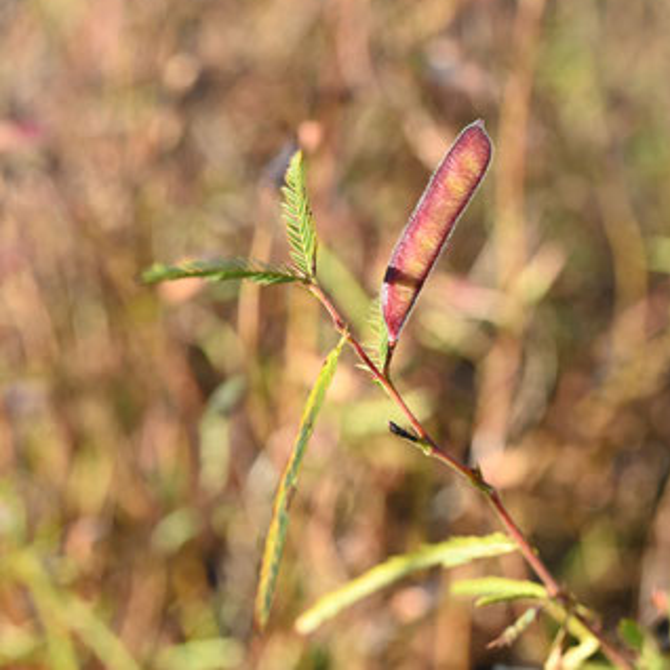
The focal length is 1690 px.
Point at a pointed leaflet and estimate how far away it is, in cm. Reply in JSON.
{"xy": [289, 489], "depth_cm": 27.5}
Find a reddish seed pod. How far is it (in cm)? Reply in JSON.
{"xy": [432, 224], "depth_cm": 26.6}
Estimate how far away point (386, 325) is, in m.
0.27
